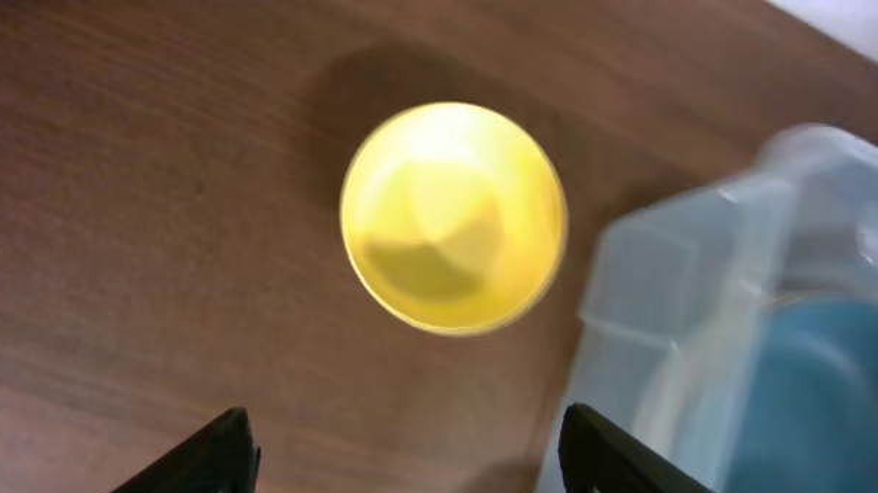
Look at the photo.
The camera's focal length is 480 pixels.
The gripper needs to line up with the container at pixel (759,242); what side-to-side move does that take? 13.2 centimeters to the right.
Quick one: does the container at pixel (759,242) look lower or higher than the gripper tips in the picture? Higher.
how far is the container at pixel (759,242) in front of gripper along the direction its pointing 9.4 centimeters.
